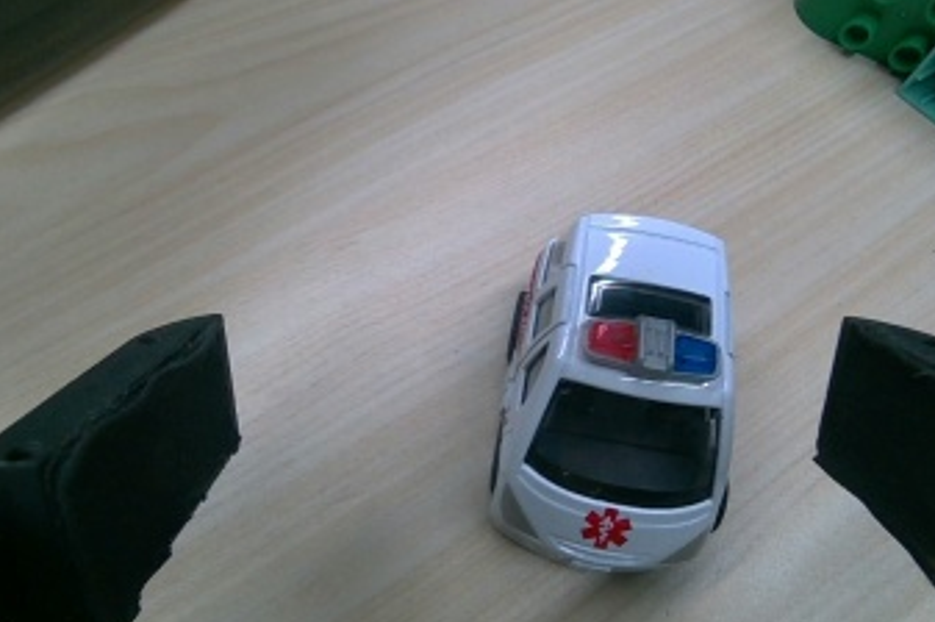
Prompt: How far is the toy ambulance from where the picture was taken? (Unit: cm)
Response: Around 10.5 centimetres

Prompt: How long does the toy ambulance measure from end to end? (Unit: cm)
Response: Around 6.6 centimetres

Prompt: 2.3 centimetres: is the toy ambulance wider than that?
Response: Yep

